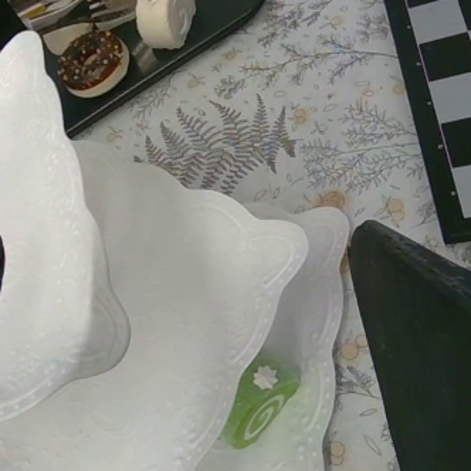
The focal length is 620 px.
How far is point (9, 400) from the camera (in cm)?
18.6
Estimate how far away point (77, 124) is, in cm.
56.9
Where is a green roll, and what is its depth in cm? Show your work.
Pixel: (257, 397)
Endpoints: (224, 439), (283, 366)
Apparent size = √((283 - 224)² + (439 - 366)²) = 94 px
Real size ≈ 5.6 cm
Depth = focal length · real size / apparent size = 620 · 5.6 / 94 = 36.9 cm
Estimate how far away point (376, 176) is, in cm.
44.8
